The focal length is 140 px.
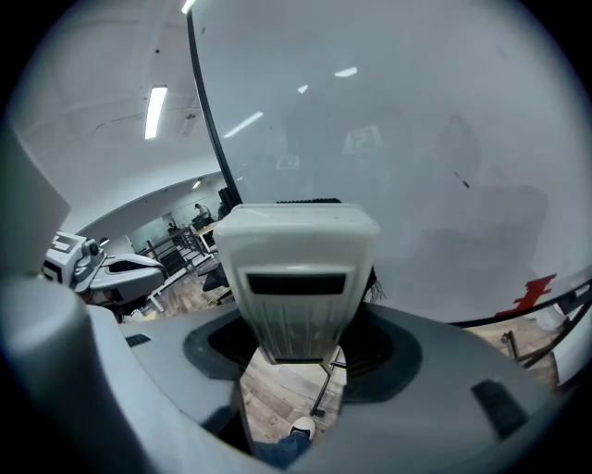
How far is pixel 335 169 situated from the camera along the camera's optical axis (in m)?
0.148

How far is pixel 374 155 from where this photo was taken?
0.122m

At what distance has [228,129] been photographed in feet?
0.591

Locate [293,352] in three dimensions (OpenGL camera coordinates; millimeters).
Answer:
(-4, -80, -77)

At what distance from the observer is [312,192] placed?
174 mm

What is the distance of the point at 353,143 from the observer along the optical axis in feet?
0.409

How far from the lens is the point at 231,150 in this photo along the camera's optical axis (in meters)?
0.199

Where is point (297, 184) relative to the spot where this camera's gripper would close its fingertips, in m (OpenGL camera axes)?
(0.005, 0.117, -0.072)

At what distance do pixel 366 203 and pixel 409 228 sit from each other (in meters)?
0.059

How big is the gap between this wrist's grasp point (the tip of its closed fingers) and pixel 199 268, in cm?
384.4

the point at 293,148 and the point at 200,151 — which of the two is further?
the point at 200,151

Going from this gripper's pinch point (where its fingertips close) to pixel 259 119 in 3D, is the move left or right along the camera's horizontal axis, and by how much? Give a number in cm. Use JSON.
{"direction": "left", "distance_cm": 4.6}

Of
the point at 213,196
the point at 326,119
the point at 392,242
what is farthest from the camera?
the point at 213,196

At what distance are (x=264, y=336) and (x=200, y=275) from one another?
1.471 meters

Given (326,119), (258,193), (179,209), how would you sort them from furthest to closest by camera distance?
(179,209), (258,193), (326,119)

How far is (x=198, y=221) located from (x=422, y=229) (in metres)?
4.950

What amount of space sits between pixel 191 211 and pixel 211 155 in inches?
76.16

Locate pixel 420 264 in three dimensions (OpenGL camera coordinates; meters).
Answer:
(0.159, -0.040, -0.147)

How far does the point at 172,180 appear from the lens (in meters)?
2.863

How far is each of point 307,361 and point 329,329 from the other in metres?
0.049

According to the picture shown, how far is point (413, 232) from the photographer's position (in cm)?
13.7

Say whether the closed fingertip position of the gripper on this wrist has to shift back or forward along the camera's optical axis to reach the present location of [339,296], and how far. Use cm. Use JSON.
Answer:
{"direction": "back", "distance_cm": 5.1}

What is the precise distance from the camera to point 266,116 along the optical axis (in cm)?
14.7

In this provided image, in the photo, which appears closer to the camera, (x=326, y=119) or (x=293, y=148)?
(x=326, y=119)

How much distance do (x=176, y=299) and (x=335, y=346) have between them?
328.6 cm

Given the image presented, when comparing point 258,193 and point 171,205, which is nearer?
point 258,193

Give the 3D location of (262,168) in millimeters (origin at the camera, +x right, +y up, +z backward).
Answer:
(-54, 96, -190)
